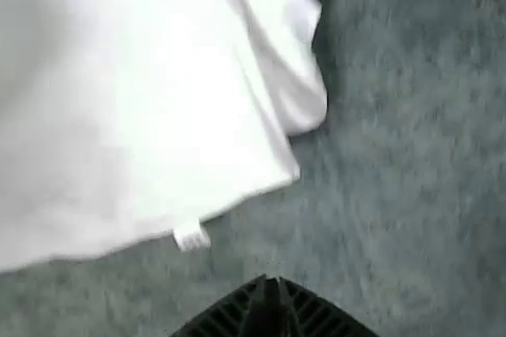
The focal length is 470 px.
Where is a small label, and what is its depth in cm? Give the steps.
Location: (189, 236)
Opposite edges: (175, 239), (206, 233)
Size in the image = √((206 − 175)² + (239 − 233)²) = 32 px
Actual size ≈ 1.4 cm
Distance from the camera = focal length × actual size / size in the image = 470 × 1.4 / 32 = 20.6 cm
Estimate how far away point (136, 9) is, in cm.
17.1
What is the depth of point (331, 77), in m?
0.183
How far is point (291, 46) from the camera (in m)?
0.165
